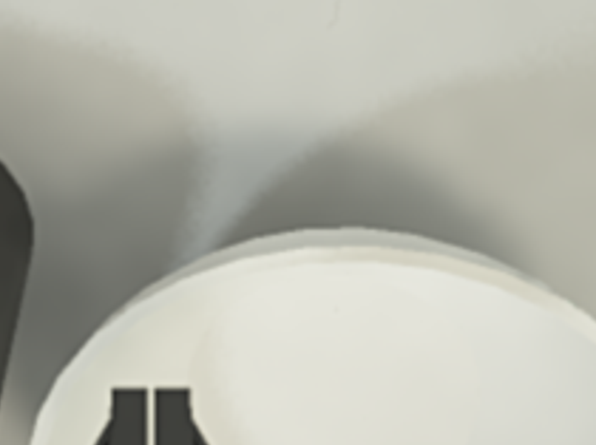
Along the viewing direction, how far away is the spot at (208, 4), in centimeters? No need to be exact. 17 cm
Distance of the spot at (591, 154) relative to the spot at (492, 109), in centimeters? No need to be exact. 2 cm
camera to the spot at (268, 398) distance pls
Use centimeters. No need to be exact. 21 cm
How much is the distance from the spot at (208, 4) to the spot at (415, 418), in centimeters? No need to be exact. 11 cm
The spot at (492, 109) is less than 30 cm from camera, true? (yes/no) Yes
